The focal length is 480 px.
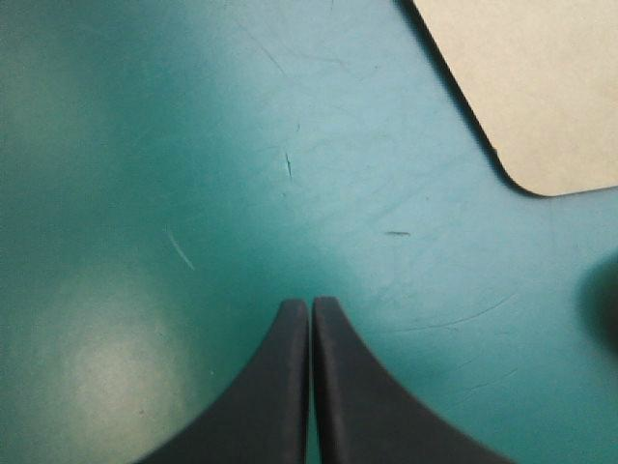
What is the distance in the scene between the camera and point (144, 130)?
194mm

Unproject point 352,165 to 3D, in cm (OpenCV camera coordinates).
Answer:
(1.9, -1.7, 19.1)

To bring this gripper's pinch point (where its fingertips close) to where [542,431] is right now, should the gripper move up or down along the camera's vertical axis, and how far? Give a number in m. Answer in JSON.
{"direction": "down", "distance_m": 0.050}

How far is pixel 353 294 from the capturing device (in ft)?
0.603

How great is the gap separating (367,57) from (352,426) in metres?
0.161

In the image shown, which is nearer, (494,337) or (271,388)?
(271,388)

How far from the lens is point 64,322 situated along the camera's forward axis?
18.4 cm

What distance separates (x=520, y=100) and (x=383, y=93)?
54mm

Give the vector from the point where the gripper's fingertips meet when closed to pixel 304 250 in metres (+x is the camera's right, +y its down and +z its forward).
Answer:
(-0.002, -0.015, 0.066)

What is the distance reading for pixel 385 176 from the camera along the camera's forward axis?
0.190 m

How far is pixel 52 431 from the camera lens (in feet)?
0.586

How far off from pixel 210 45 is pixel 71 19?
59mm

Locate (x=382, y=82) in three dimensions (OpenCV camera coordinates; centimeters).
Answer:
(3.2, -5.1, 19.5)

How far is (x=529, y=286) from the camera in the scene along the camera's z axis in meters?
0.183

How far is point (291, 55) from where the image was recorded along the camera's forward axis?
19.7 cm

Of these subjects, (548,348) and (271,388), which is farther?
(548,348)

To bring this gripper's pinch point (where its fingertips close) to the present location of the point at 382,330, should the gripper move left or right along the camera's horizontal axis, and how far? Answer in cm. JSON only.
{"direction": "right", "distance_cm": 2.8}

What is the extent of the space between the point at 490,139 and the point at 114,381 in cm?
17.2

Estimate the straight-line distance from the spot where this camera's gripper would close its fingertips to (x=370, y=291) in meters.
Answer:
0.068

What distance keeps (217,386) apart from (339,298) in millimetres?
56

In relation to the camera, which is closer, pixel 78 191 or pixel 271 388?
pixel 271 388

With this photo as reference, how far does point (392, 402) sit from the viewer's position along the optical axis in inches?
2.86

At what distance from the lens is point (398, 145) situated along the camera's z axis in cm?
19.1

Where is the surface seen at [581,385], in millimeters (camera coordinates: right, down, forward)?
(102, 65, 178)

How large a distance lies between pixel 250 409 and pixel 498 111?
16.3 centimetres
